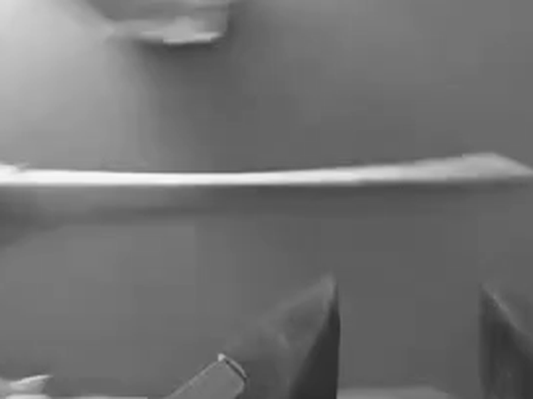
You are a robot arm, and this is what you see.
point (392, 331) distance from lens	22.1 centimetres
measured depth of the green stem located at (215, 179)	25.5 centimetres
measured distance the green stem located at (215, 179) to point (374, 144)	6.4 centimetres
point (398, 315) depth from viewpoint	22.3 centimetres
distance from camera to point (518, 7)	26.0 centimetres
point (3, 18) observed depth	30.3 centimetres
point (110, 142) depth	26.9 centimetres
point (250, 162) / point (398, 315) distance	8.3 centimetres
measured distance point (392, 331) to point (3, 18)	22.1 centimetres
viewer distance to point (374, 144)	24.8 centimetres
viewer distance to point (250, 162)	25.5 centimetres
